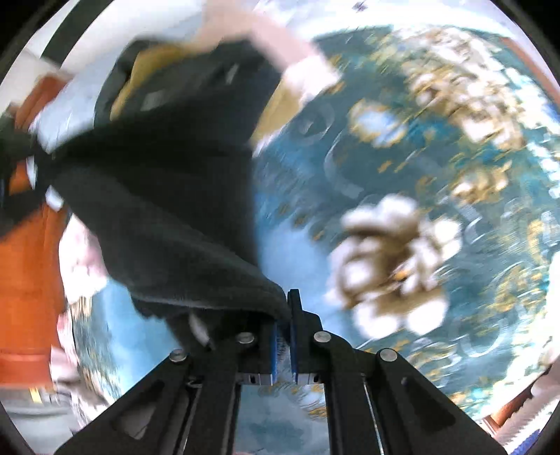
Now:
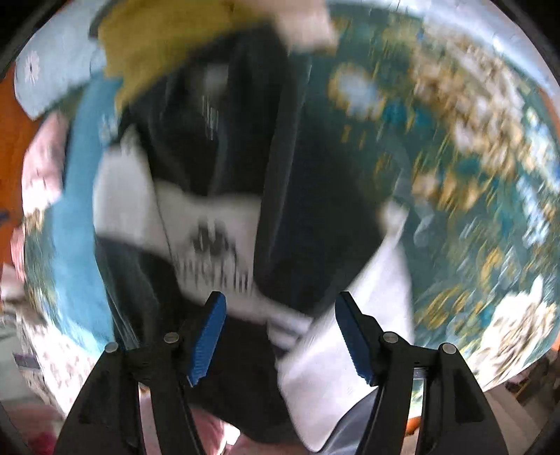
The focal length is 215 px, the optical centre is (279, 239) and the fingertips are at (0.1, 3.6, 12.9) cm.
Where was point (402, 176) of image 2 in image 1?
[441, 188]
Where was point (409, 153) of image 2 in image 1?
[439, 164]
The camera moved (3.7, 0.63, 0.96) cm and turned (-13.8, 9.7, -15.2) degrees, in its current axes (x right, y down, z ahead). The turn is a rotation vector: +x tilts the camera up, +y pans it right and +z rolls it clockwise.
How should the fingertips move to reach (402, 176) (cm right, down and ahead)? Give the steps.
Match in image 1: (441, 188)
Lens distortion: too large to triangulate
Depth ≈ 20.4 cm
Right of the camera ≈ 13.8 cm
Down from the camera ≈ -7.0 cm
Offset = (right, down, depth) - fingertips = (13.8, -7.0, 20.4) - (0.1, 3.6, 12.9) = (13.7, -10.6, 7.5) cm
Would closing now pinch that exact spot? no
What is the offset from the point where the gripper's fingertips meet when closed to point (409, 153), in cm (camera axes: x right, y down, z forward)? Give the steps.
Match in image 1: (439, 164)
Lens distortion: too large to triangulate
Depth ≈ 20.2 cm
Right of the camera ≈ 15.2 cm
Down from the camera ≈ -10.0 cm
Offset = (right, down, depth) - fingertips = (15.2, -10.0, 20.2) - (0.1, 3.6, 12.9) = (15.1, -13.6, 7.3) cm
Would closing now pinch that exact spot? no
